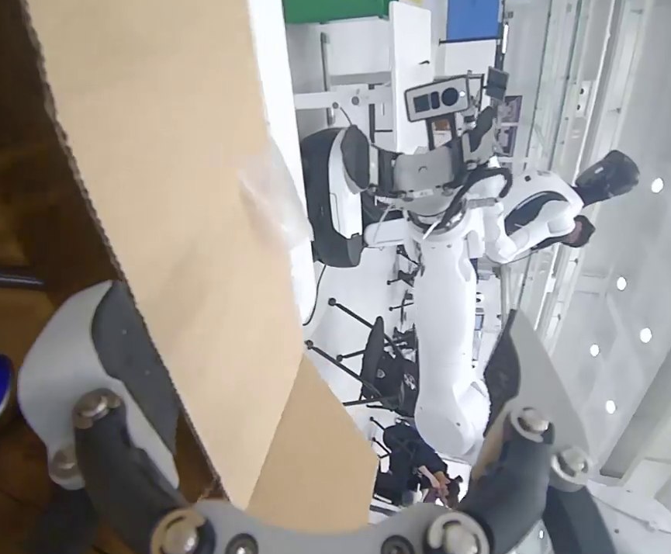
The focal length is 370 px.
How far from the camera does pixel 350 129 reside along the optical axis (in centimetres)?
33.8

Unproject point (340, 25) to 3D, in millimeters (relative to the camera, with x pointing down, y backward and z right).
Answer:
(-1518, -2256, 31)

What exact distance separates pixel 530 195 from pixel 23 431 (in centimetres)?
189.2

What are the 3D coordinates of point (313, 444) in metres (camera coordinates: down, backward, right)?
(0.112, -0.241, -0.014)

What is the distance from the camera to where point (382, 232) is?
2044 mm

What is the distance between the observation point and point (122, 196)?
104 millimetres

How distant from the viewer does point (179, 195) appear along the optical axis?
0.127 metres

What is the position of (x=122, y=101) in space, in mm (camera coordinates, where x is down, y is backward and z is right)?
(-49, -100, -59)

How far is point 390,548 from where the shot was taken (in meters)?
0.055

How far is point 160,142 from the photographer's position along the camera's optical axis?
0.116 meters

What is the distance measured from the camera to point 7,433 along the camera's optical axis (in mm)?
201

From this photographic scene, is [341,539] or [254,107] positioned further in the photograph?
[254,107]

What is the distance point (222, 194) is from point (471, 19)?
6592 mm

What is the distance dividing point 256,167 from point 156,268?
81 mm

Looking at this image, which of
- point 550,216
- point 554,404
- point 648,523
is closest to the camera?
point 554,404

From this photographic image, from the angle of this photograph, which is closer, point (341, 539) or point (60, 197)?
point (341, 539)

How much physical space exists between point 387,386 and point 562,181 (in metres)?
1.497

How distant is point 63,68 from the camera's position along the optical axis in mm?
83

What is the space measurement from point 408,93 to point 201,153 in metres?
0.325

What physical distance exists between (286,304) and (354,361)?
9.053ft

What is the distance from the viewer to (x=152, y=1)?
4.17 inches

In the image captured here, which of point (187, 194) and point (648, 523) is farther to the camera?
point (648, 523)

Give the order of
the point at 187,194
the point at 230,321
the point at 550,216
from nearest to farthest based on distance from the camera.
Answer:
the point at 187,194 → the point at 230,321 → the point at 550,216
